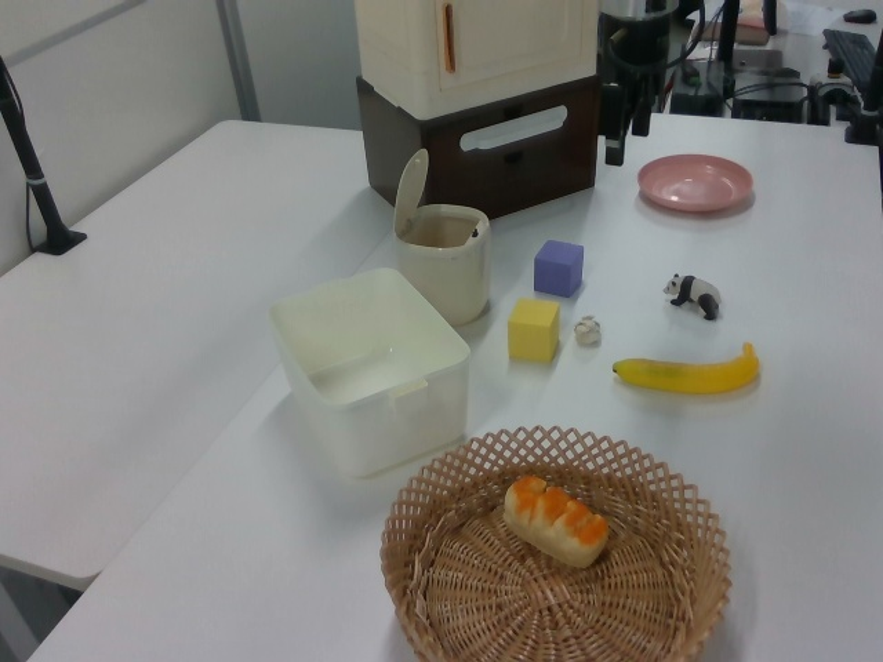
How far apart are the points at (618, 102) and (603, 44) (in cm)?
7.4
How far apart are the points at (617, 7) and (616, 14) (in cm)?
0.8
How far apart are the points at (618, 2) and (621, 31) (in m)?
0.035
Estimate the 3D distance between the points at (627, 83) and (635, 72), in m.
0.019
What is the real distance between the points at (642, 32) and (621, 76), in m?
0.053
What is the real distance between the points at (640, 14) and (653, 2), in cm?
1.7
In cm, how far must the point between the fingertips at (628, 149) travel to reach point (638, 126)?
4.6
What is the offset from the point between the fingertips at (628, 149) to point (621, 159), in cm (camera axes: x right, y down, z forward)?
-1.8, 2.1, -4.3
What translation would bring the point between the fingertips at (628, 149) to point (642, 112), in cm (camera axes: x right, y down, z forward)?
2.0, -4.9, 1.1
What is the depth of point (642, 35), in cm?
92.1
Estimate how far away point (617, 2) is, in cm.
90.4
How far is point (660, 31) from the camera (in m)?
0.926
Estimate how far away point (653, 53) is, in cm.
93.6
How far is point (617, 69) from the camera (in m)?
0.952
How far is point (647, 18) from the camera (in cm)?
92.0
